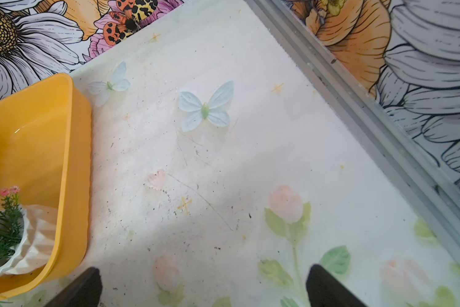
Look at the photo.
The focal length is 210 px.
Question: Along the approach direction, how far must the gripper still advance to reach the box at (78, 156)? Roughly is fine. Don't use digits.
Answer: Twenty-four centimetres

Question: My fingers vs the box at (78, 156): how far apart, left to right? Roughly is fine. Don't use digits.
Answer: Left by twenty-one centimetres

